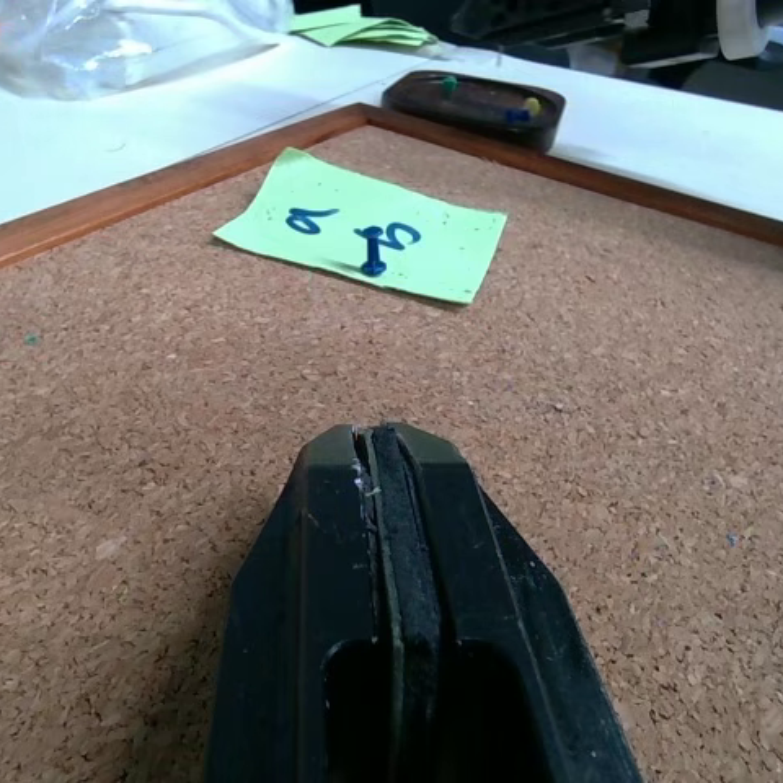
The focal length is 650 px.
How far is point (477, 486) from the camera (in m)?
0.076
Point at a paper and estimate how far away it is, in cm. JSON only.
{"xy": [310, 207], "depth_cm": 21.1}
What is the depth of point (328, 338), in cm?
15.9
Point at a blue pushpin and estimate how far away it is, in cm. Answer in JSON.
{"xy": [376, 268], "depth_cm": 18.5}
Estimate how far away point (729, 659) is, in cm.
10.0
